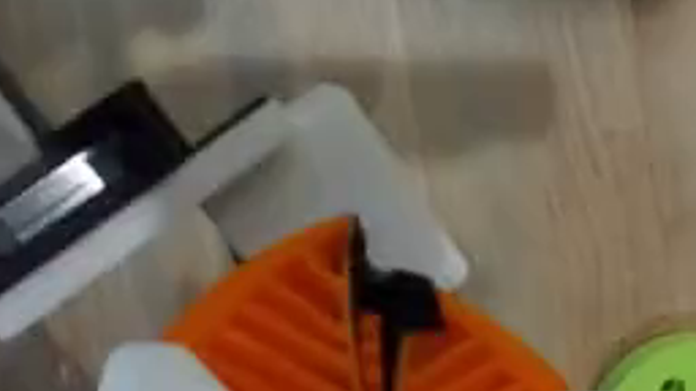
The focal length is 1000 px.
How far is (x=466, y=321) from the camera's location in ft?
0.59

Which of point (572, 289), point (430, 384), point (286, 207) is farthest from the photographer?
point (572, 289)

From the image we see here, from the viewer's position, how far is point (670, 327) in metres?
0.41

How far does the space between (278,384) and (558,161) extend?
0.25 metres

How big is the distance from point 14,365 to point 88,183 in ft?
0.73

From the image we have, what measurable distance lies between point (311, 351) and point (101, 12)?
9.54 inches

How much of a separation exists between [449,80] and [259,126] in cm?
19.9

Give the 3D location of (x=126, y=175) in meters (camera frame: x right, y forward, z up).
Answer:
(-0.043, 0.193, 0.004)

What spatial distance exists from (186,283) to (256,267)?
0.712ft

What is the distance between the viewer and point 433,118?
1.274ft

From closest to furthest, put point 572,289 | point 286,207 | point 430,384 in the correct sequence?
point 430,384 → point 286,207 → point 572,289

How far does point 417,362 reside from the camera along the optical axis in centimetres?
17.3

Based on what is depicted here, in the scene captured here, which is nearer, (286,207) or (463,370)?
(463,370)

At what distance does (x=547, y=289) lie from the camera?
400 mm

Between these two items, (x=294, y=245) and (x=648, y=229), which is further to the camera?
(x=648, y=229)

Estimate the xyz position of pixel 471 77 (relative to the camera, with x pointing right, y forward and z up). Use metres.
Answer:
(0.048, 0.387, 0.046)

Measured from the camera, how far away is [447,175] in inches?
15.40

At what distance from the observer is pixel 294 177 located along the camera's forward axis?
0.21 meters

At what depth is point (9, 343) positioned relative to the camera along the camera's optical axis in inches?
15.21

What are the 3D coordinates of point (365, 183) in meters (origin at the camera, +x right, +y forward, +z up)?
(0.004, 0.212, 0.003)

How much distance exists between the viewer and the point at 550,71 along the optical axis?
39.0 centimetres
